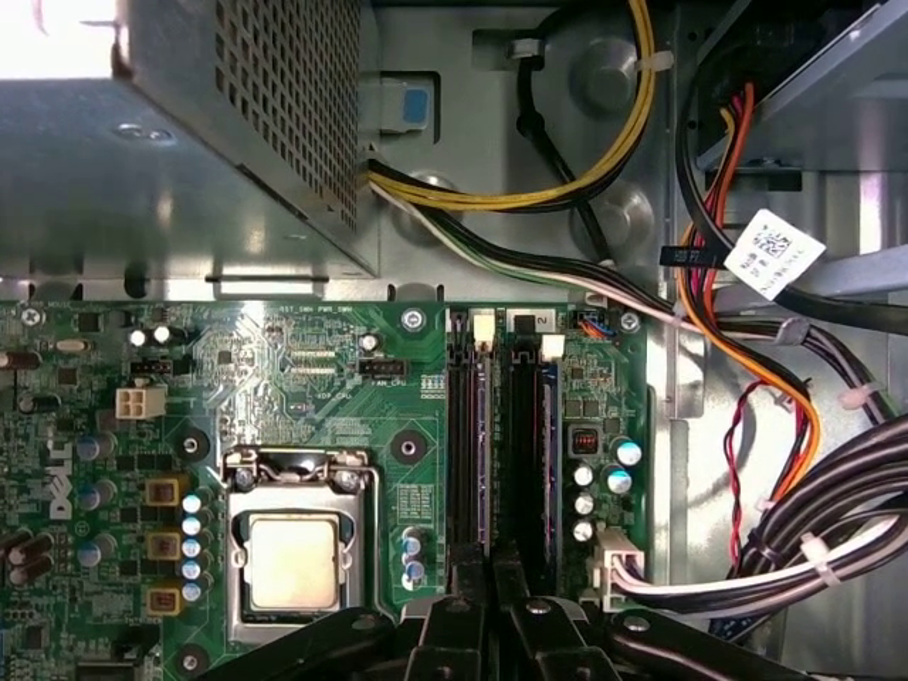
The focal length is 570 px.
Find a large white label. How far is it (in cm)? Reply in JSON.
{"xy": [771, 254], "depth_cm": 11.0}
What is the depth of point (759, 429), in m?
0.20
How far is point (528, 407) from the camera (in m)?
0.18
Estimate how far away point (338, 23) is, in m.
0.14
